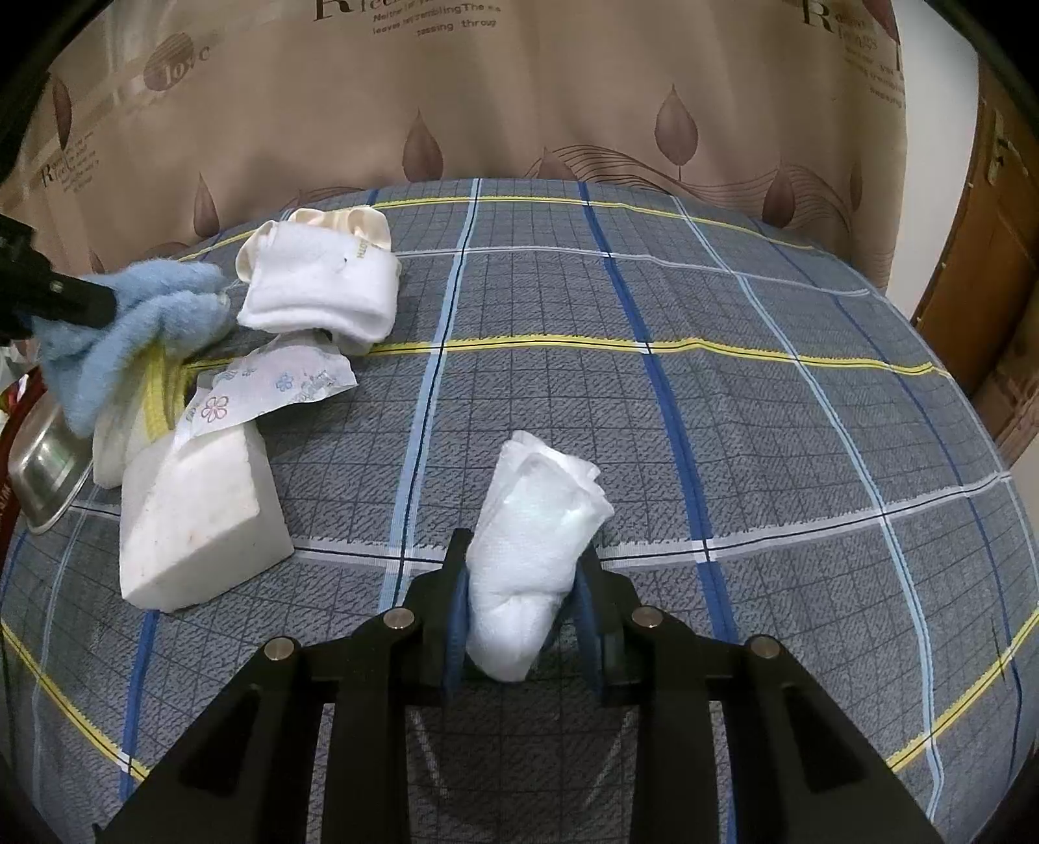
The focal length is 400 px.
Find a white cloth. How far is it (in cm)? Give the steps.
Position in the image: (543, 511)
Edges: (473, 537), (572, 585)
Apparent span = √((572 - 473)² + (585 - 537)²) = 110 px
Physical span ≈ 2.7 cm
Distance = focal length · physical span / apparent span = 400 · 2.7 / 110 = 9.8 cm
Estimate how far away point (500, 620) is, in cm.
9.1
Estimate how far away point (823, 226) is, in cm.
35.3
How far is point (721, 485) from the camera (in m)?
0.138
